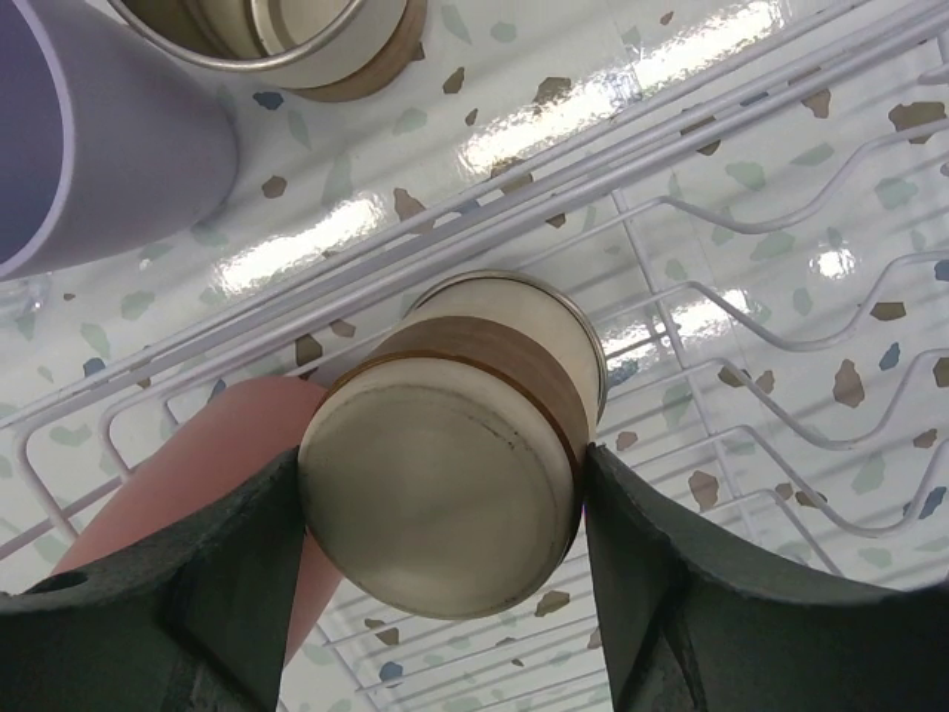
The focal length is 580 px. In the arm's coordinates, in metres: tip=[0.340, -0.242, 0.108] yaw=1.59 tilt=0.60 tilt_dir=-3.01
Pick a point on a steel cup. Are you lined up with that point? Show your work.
Steel cup: at (445, 460)
Spot straight below the gripper: (452, 456)
Offset right in the image ~ 0.002 m
Offset up in the image ~ 0.011 m
Image right, in the arm's axes = (cos(yaw), sin(yaw)) = (cos(1.59), sin(1.59)) = (-0.019, 1.000)
Image up, in the arm's axes = (-sin(yaw), cos(yaw)) = (-1.000, -0.019)
Move = offset right * image right + offset up * image up = 0.002 * (-0.019, 1.000) + 0.011 * (-1.000, -0.019) = (-0.011, 0.002) m
Goal = tip + move = (0.340, -0.242) + (-0.011, 0.002) = (0.329, -0.240) m
Length of the move = sqrt((-0.011)**2 + 0.002**2) = 0.011 m
Lined up (within 0.02 m)? 0.011 < 0.02, so yes
